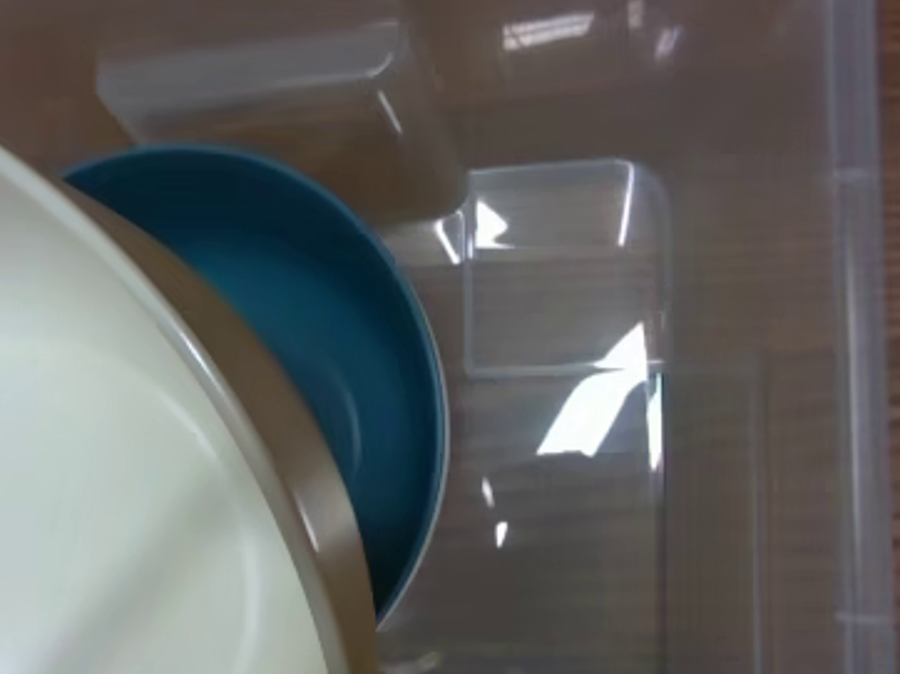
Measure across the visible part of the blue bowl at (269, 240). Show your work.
Real span: about 12.6 cm
Edges: (177, 148), (437, 509)
Apparent span = sqrt((437 - 177)^2 + (509 - 148)^2) = 445 px
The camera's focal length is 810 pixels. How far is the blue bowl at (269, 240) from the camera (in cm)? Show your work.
Distance from the camera = focal length * real span / apparent span = 810 * 12.6 / 445 = 22.9 cm
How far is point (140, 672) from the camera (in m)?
0.160
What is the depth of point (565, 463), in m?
0.283
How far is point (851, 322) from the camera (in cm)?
26.5
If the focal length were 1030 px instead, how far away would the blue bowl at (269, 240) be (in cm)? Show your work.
Distance from the camera = focal length * real span / apparent span = 1030 * 12.6 / 445 = 29.2 cm
